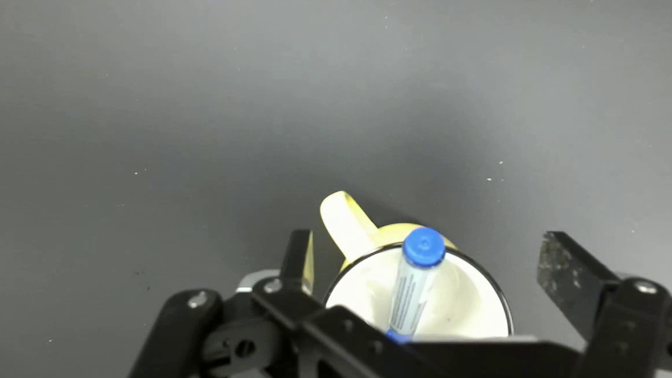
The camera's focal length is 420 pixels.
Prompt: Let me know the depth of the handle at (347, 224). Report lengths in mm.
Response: Approx. 218 millimeters

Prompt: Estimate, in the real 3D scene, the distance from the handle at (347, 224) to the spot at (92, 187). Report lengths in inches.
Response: Approx. 7.9 inches

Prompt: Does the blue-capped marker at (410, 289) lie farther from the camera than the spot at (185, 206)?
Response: No

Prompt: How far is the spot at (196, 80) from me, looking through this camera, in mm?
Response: Approx. 292 millimeters

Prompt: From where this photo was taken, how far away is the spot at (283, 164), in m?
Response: Approx. 0.291 meters

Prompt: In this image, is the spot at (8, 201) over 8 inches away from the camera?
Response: Yes

